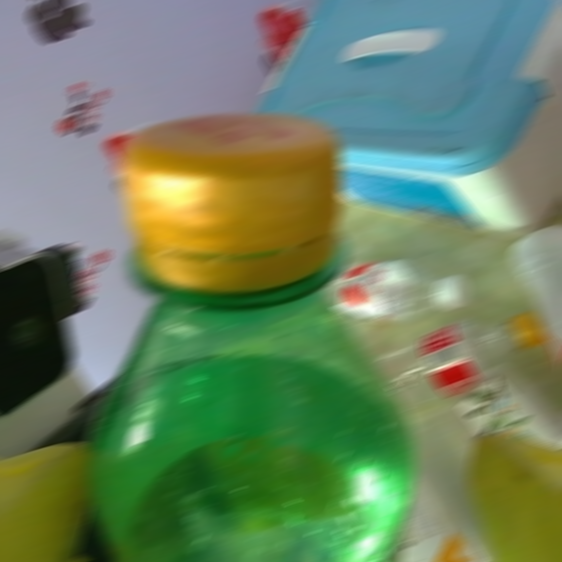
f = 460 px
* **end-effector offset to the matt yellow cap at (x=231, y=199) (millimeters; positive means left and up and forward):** 7, 55, -5
